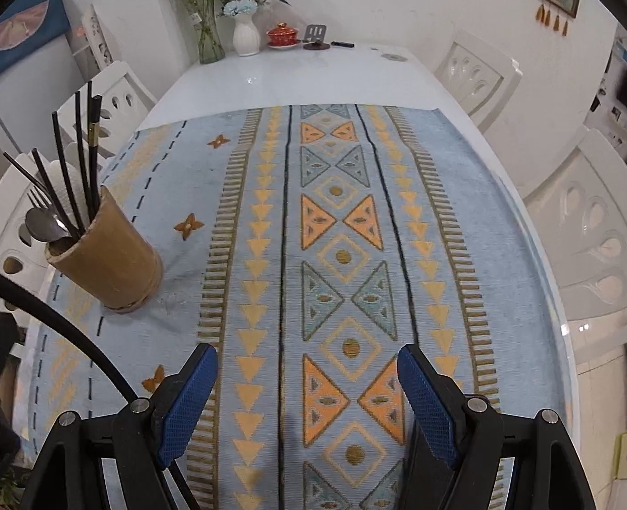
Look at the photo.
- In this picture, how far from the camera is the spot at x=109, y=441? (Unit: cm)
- The spot at x=109, y=441 has a depth from the camera of 5.1 cm.
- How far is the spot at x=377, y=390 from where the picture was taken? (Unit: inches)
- The depth of the spot at x=377, y=390 is 9.1 in.
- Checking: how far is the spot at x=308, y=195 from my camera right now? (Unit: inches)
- In camera coordinates, the spot at x=308, y=195 has a depth of 14.2 in.
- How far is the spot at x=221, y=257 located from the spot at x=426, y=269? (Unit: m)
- Going straight from the spot at x=221, y=257 to the spot at x=426, y=269 covers 0.236 m.
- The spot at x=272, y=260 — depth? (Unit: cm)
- The spot at x=272, y=260 is at a depth of 30.9 cm.
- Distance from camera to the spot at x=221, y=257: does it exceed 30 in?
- no
